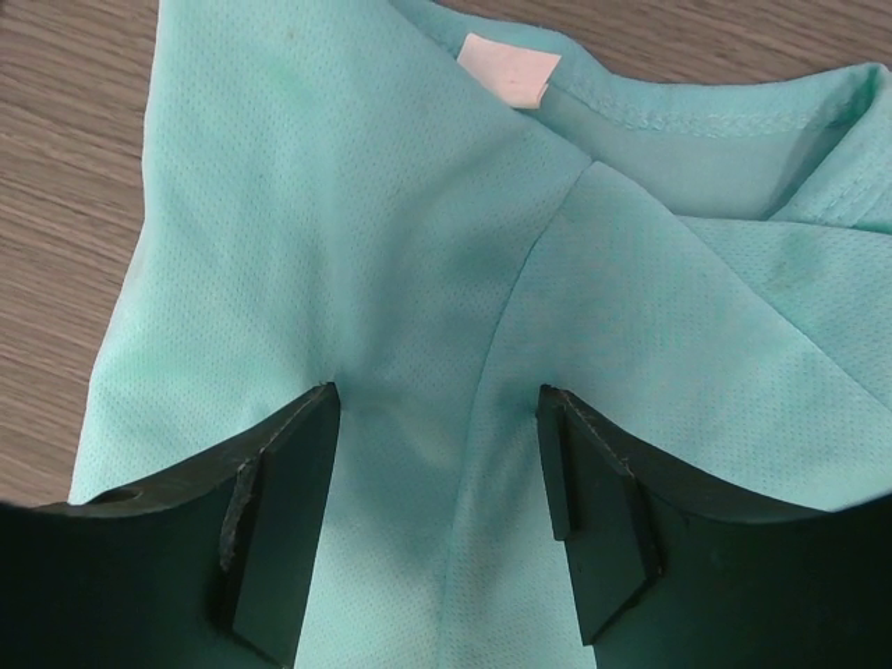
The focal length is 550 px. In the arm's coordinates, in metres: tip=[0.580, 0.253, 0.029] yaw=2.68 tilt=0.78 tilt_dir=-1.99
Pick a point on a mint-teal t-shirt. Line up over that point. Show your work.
Mint-teal t-shirt: at (418, 279)
Going straight down, the gripper lands at: (437, 399)
Error right in the image ≈ -0.005 m
Error up in the image ≈ 0.033 m
Image right, in the arm's axes = (cos(yaw), sin(yaw)) = (cos(2.68), sin(2.68)) = (-0.895, 0.445)
Image up, in the arm's axes = (-sin(yaw), cos(yaw)) = (-0.445, -0.895)
Move = error right × image right + error up × image up = -0.005 × (-0.895, 0.445) + 0.033 × (-0.445, -0.895) = (-0.010, -0.032) m
Target = tip + move = (0.580, 0.253) + (-0.010, -0.032) = (0.570, 0.221) m
Distance to move = √((-0.010)² + (-0.032)²) = 0.034 m
Lined up before the move (within 0.02 m)? 0.034 ≥ 0.02, so no
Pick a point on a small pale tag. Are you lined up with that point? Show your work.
Small pale tag: at (509, 70)
Going straight down, the gripper lands at: (437, 399)
Error right in the image ≈ 0.018 m
Error up in the image ≈ 0.086 m
Image right, in the arm's axes = (cos(yaw), sin(yaw)) = (cos(2.68), sin(2.68)) = (-0.895, 0.445)
Image up, in the arm's axes = (-sin(yaw), cos(yaw)) = (-0.445, -0.895)
Move = error right × image right + error up × image up = 0.018 × (-0.895, 0.445) + 0.086 × (-0.445, -0.895) = (-0.054, -0.069) m
Target = tip + move = (0.580, 0.253) + (-0.054, -0.069) = (0.526, 0.184) m
Distance to move = √((-0.054)² + (-0.069)²) = 0.088 m
Lined up (within 0.02 m)? 0.088 ≥ 0.02, so no
